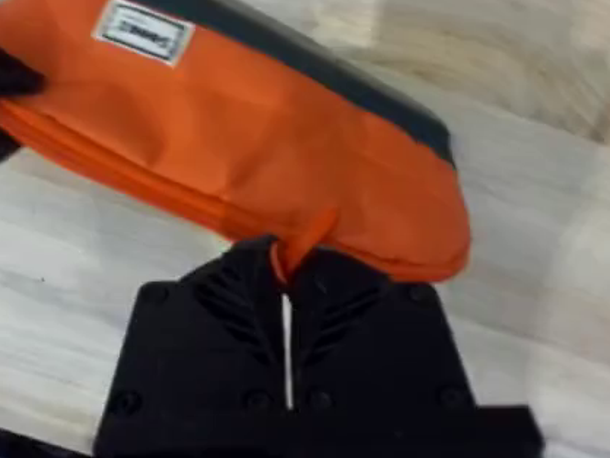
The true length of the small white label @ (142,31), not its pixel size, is 36 mm.
